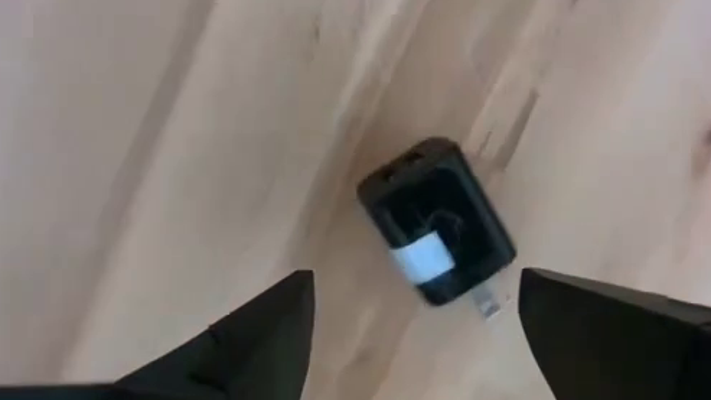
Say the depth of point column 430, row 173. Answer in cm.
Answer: 12.6
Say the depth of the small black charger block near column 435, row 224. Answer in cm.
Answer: 12.8
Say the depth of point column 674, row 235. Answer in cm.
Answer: 17.0
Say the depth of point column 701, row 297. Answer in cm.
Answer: 17.7
